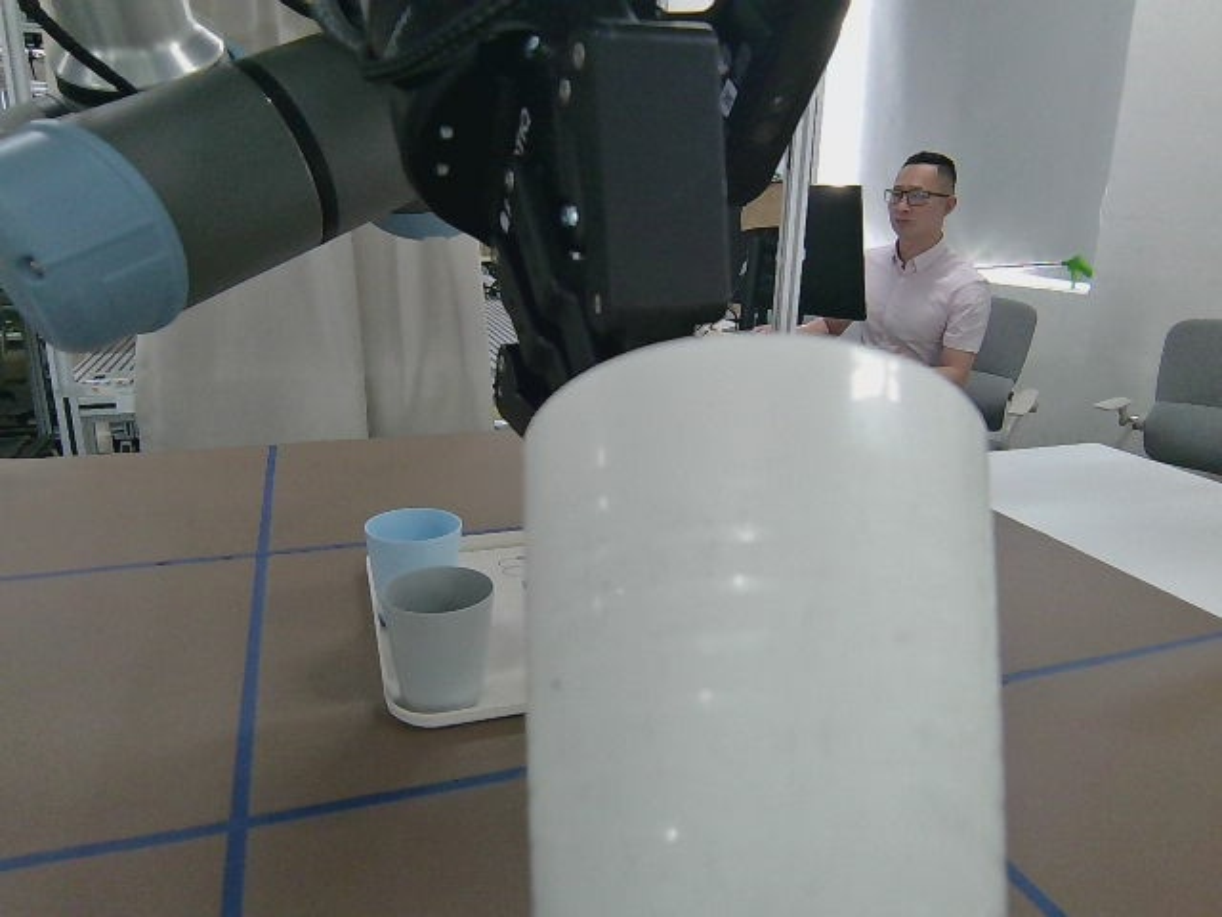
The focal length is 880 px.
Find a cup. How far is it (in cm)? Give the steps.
Pixel: (434, 606)
Opposite edges: (437, 568), (437, 711)
Span in the image = 711 − 568 = 143 px
Physical span ≈ 10.0 cm
Depth = focal length × physical span / span in the image = 880 × 10.0 / 143 = 61.5 cm
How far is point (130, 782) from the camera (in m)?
0.535
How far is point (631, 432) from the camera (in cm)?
15.4
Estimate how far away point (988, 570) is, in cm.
15.7
